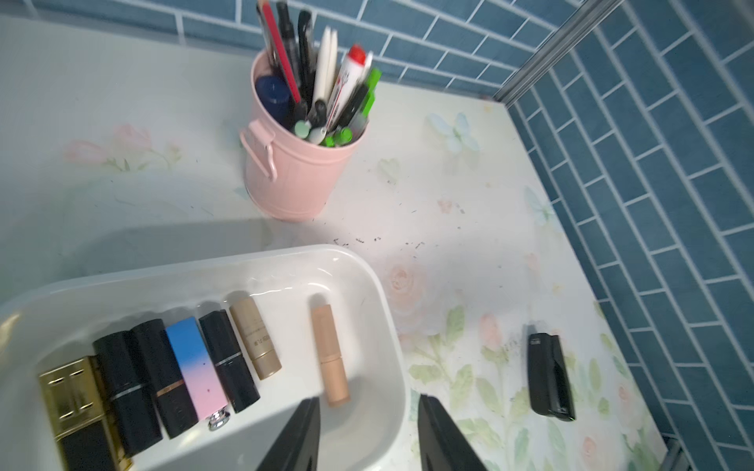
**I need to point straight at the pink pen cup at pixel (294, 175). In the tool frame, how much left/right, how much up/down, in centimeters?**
left: 6.2 cm and up: 4.2 cm

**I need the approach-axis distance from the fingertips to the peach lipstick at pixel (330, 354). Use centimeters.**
12.0 cm

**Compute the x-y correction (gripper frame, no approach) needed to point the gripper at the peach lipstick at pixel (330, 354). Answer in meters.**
left: 0.036 m and down: 0.106 m

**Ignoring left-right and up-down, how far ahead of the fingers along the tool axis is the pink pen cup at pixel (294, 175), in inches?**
6.3 in

